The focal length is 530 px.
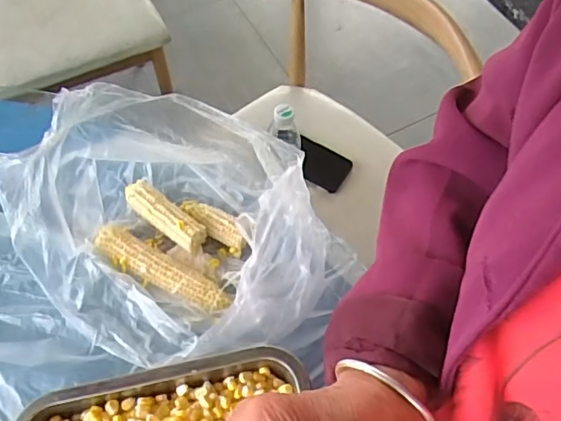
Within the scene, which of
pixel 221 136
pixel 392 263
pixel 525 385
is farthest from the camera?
pixel 221 136

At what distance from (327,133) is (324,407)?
0.853m

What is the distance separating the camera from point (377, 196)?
1.008 m

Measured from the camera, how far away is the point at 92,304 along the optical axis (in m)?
0.553

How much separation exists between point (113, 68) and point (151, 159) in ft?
2.513

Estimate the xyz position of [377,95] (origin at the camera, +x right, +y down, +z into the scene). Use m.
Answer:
(0.289, -0.343, 1.585)

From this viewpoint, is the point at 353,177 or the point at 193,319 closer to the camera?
the point at 193,319

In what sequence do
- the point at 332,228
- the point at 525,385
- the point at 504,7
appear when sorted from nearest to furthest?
the point at 525,385 < the point at 332,228 < the point at 504,7

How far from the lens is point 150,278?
1.865 feet

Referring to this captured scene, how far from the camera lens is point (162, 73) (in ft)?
4.420

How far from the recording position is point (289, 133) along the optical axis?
0.897m

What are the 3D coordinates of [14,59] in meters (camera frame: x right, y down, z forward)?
(-0.614, -0.349, 1.229)

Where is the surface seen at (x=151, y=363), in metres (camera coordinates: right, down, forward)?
(-0.122, 0.146, 0.507)

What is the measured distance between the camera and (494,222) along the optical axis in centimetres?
26.0

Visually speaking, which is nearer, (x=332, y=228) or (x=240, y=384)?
(x=240, y=384)

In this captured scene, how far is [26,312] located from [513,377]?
48.4cm

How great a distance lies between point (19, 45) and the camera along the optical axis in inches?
48.36

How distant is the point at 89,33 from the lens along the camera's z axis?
1.296 metres

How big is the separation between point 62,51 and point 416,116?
996mm

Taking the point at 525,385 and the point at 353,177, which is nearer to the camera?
the point at 525,385

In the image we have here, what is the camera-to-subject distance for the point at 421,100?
1.627 meters

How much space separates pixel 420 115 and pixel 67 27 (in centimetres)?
100.4

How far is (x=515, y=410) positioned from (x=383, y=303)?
100mm
